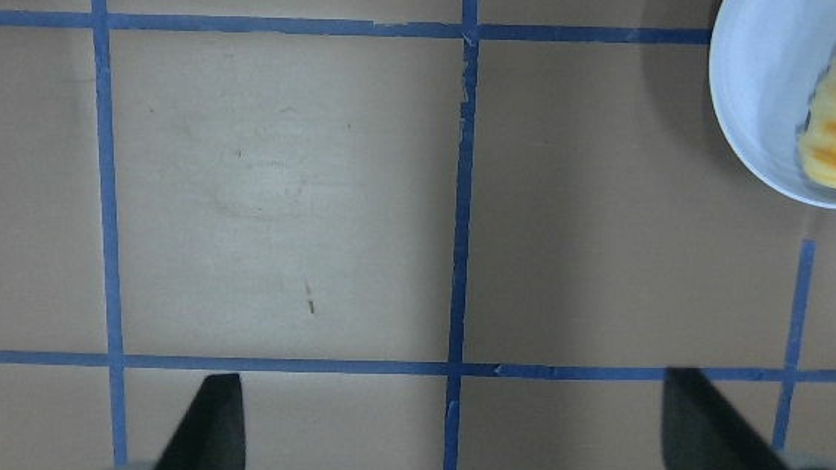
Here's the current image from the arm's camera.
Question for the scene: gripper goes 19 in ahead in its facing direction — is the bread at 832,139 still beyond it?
Nope.
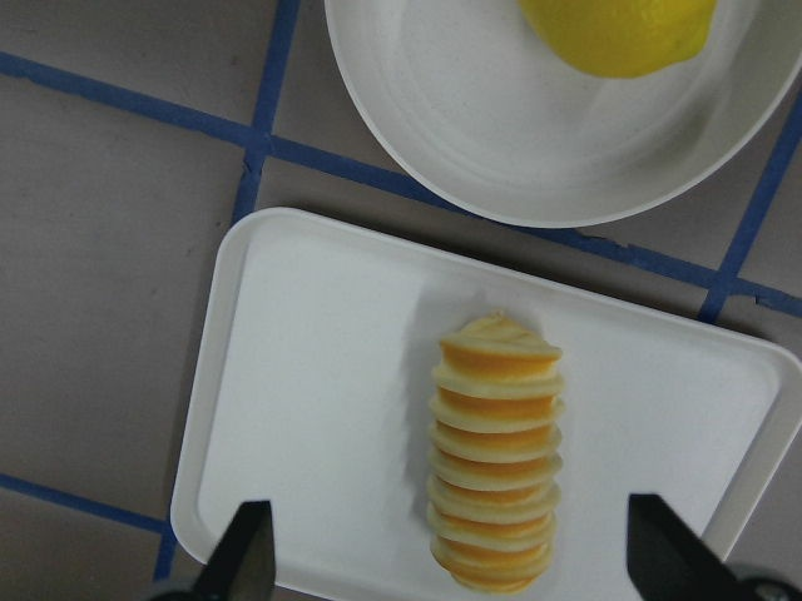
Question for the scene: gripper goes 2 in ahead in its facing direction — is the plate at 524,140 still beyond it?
Yep.
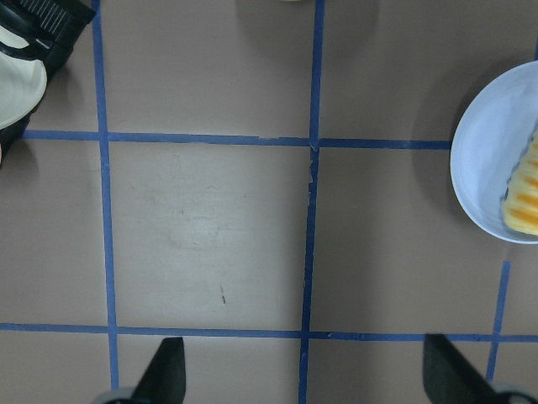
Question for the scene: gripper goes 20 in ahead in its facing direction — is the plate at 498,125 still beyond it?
Nope.
